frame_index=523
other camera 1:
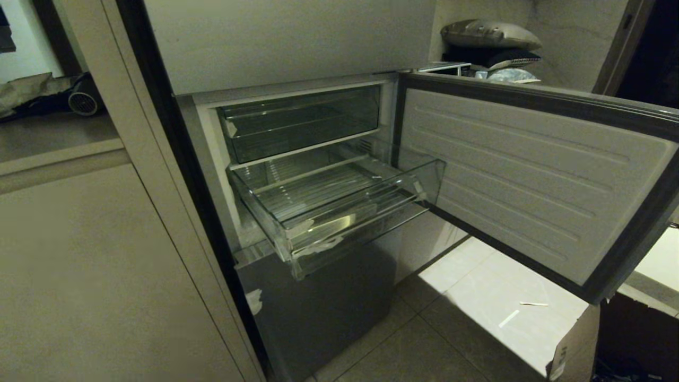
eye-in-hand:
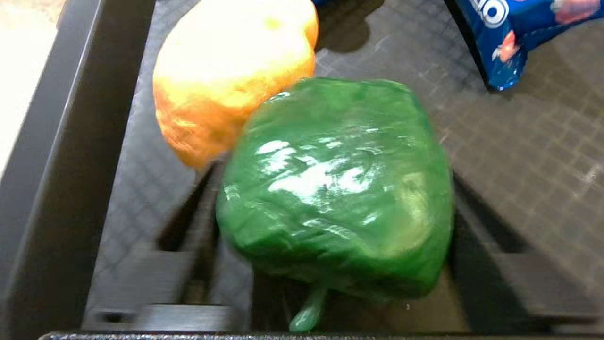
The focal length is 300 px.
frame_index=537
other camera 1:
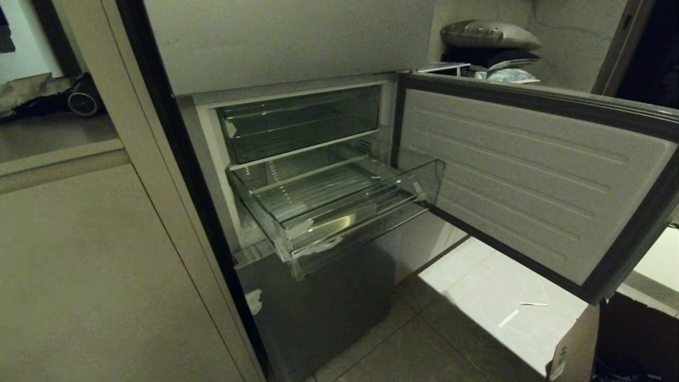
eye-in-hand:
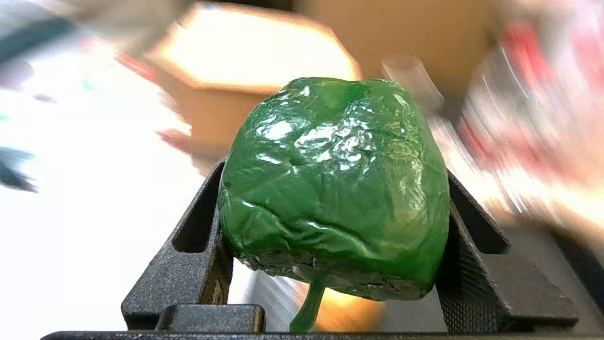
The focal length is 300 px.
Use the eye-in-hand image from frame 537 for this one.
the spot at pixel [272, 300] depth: 0.378 meters
